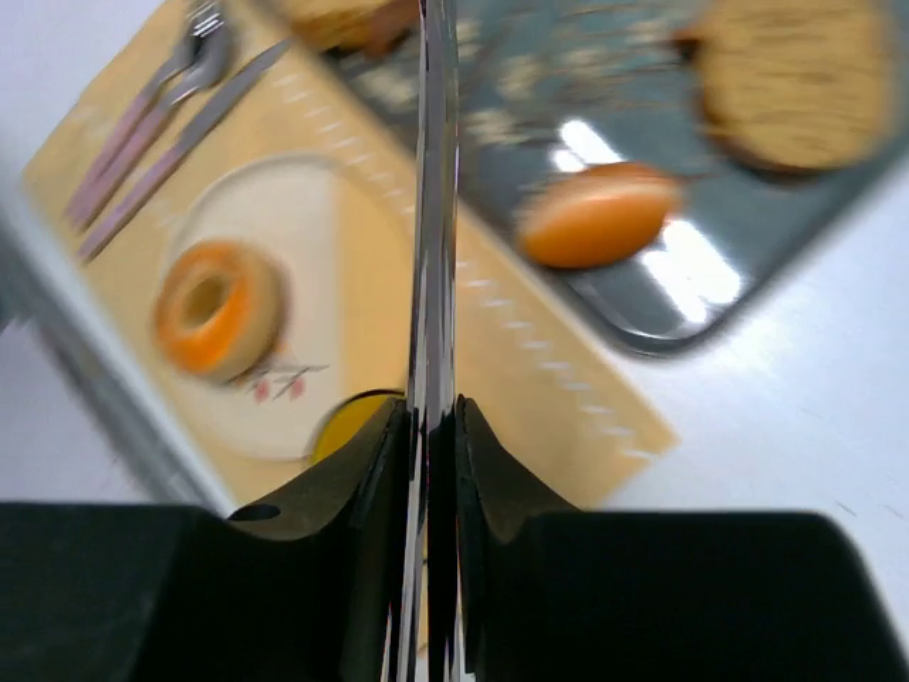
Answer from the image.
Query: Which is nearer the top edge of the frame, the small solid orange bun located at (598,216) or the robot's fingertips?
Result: the small solid orange bun located at (598,216)
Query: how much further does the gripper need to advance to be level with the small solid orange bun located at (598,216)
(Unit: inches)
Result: 5.7 in
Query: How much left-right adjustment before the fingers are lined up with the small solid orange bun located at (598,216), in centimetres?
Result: right: 7.7 cm
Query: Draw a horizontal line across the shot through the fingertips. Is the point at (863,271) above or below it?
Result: above
